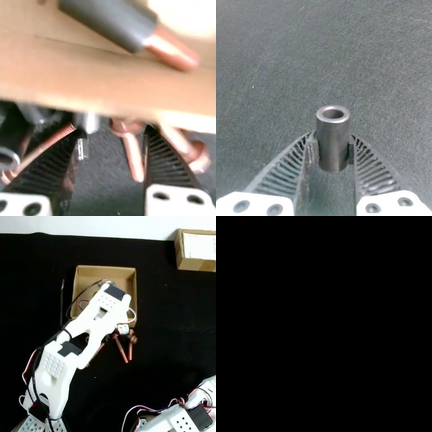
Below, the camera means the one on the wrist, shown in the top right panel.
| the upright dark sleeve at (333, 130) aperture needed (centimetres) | 1.9 |
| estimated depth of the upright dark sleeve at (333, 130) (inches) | 4.4 |
